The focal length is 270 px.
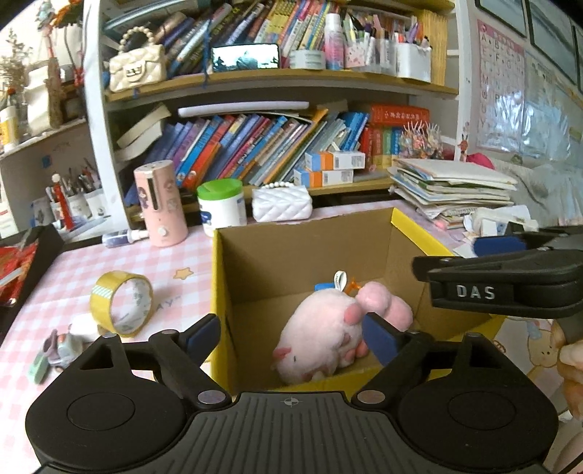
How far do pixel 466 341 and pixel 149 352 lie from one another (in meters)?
0.113

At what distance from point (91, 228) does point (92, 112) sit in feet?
1.146

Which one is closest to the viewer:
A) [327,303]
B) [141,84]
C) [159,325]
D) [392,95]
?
[327,303]

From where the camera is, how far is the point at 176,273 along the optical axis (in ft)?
1.440

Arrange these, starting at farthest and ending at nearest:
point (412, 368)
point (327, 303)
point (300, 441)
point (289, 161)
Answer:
point (289, 161) → point (327, 303) → point (412, 368) → point (300, 441)

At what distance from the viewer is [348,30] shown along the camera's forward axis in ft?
1.621

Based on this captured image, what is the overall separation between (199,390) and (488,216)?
62.2 cm

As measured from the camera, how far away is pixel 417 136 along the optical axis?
0.668 metres

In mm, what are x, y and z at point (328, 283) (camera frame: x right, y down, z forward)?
(48, 43, 368)

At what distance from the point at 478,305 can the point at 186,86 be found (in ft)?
2.015

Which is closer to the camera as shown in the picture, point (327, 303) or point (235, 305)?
point (327, 303)

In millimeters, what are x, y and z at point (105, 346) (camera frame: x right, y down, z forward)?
(-67, 34, 76)

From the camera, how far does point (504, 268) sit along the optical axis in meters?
0.093

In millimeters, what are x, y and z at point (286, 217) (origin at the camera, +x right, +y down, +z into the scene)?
(-14, -73, 567)

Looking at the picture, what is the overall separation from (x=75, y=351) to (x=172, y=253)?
0.910 feet

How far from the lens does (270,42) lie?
49.5 centimetres

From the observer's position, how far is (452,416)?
1.85 inches

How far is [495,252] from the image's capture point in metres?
0.181

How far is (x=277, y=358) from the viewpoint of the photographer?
249 millimetres

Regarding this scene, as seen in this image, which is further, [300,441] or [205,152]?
[205,152]

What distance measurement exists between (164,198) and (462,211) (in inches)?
24.83

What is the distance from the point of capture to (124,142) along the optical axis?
0.503 metres

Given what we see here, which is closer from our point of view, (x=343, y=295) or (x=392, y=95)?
(x=343, y=295)
